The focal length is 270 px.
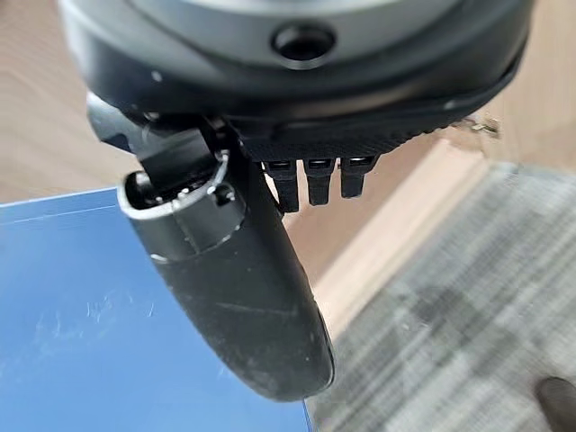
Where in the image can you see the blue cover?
(99, 316)

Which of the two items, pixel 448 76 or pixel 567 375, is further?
pixel 567 375

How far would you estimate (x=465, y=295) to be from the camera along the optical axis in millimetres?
497

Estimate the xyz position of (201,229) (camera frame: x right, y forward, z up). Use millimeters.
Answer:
(-17, 56, -1)

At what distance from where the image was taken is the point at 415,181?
572mm

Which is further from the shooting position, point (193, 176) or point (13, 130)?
point (13, 130)

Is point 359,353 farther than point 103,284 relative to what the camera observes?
Yes

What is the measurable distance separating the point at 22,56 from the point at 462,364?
2.766ft

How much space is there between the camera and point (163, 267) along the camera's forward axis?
61mm

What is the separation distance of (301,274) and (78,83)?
1.807 feet

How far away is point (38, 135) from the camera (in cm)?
45.1

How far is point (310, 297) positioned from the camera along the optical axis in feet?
0.285

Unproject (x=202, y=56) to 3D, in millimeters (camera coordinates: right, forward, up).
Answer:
(-13, 42, 26)

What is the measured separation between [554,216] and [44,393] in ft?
2.234

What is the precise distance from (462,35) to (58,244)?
26.2cm

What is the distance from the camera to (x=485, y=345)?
45.2cm

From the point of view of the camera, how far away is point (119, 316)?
207mm

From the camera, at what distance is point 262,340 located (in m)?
0.075
